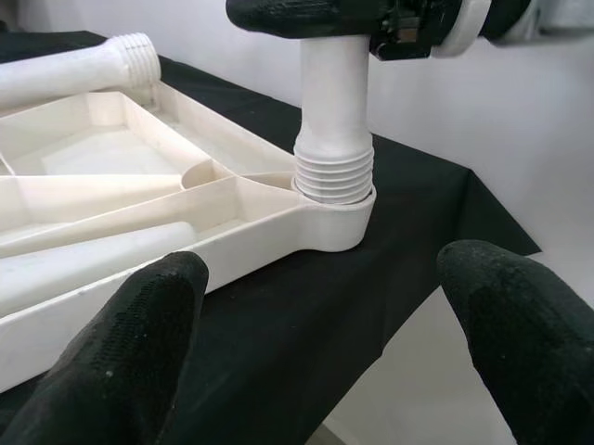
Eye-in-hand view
<question>What is the distance between the camera and the spot at (292, 347) in inches? Leave out the unit.</question>
<answer>8.7</answer>
<question>Need to know if the spot at (309, 310) is further from the camera than the spot at (133, 308).</question>
<answer>Yes</answer>
<question>Depth of the spot at (77, 134) from the viewer in inches? Leave out the unit.</question>
<answer>14.4</answer>
<question>For the log: distance between the spot at (303, 187) and the spot at (309, 310) in inches? Leave out the unit.</question>
<answer>3.1</answer>
